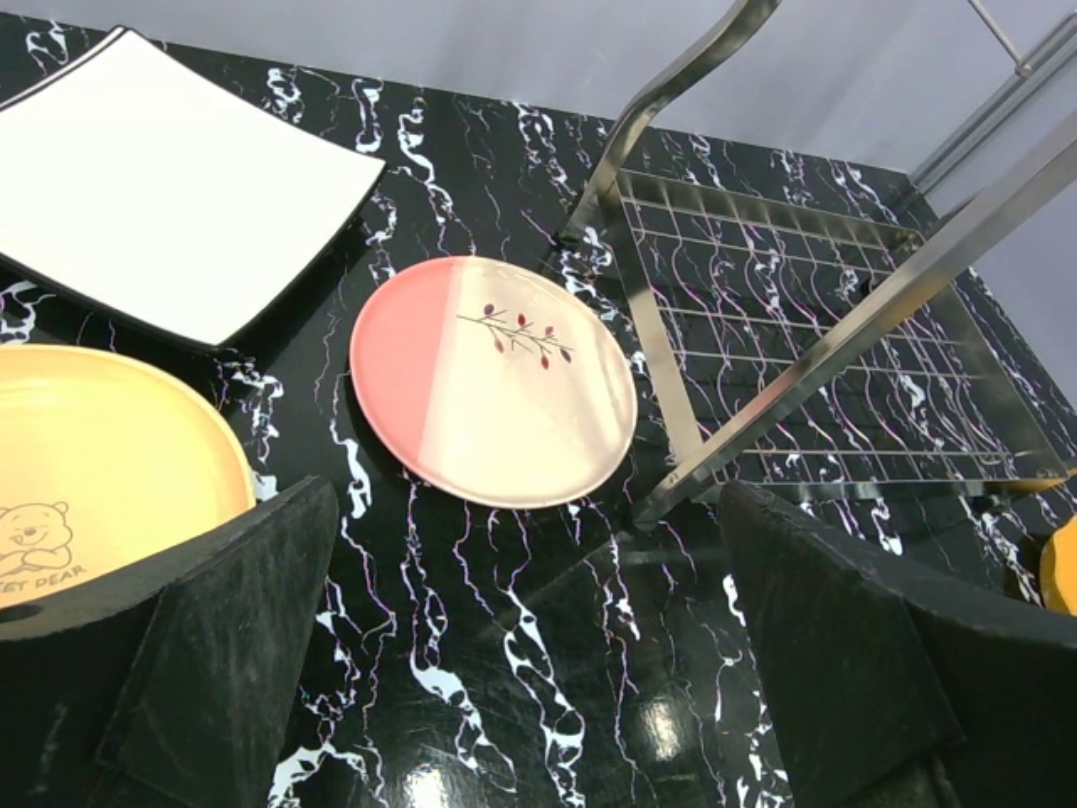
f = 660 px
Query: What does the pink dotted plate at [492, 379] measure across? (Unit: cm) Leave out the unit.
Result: 20.5
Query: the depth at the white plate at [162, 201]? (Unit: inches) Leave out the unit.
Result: 16.6
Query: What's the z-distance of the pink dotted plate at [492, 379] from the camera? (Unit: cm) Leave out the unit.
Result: 46.5
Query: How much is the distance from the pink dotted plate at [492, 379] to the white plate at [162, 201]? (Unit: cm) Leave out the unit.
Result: 24.4
